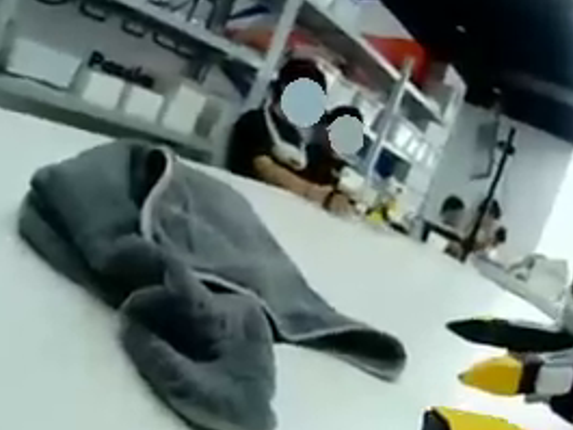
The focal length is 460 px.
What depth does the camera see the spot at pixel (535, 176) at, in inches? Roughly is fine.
227 in.
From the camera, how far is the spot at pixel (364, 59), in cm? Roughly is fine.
368 cm.
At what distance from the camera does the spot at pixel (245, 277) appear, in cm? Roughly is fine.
35 cm.
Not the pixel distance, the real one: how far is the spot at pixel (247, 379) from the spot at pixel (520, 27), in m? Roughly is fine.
4.49 m.
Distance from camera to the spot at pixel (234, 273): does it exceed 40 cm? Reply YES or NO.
NO.
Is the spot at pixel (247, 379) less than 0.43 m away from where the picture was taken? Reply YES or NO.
YES.
